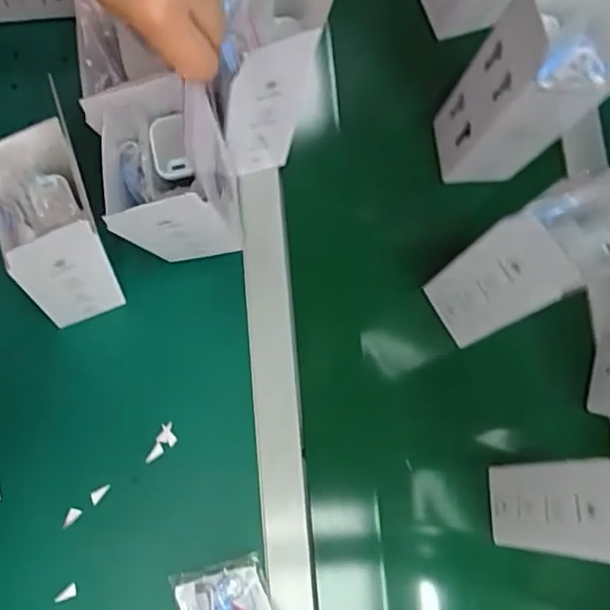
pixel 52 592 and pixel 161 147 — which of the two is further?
pixel 52 592

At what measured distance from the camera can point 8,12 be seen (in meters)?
0.618

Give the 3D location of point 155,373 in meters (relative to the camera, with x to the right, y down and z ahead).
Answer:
(-0.149, 0.069, 0.560)

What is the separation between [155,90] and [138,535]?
37.4cm

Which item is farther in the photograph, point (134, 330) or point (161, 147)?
point (134, 330)

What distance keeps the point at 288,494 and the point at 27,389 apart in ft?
0.887

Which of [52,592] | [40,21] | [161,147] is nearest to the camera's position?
[161,147]

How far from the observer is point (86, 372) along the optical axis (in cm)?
55.2

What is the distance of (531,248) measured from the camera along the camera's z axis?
48.6cm

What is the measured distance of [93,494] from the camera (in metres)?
0.513

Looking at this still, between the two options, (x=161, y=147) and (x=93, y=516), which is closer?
(x=161, y=147)

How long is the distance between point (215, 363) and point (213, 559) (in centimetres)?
18.1

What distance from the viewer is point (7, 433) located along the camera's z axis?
20.60 inches

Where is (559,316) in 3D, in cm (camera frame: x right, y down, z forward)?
(25.7, 2.0, 70.0)

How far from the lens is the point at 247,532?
52.5 centimetres

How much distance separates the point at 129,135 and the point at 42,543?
0.361m

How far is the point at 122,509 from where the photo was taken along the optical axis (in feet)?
1.692

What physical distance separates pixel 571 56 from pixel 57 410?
0.523 metres

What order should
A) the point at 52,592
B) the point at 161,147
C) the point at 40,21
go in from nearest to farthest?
the point at 161,147 < the point at 52,592 < the point at 40,21

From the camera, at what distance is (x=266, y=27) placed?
49.3 cm

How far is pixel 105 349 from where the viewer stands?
0.559 meters

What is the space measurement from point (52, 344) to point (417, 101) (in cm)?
63.9

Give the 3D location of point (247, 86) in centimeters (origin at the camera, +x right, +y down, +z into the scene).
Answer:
(-5.3, -16.8, 49.8)
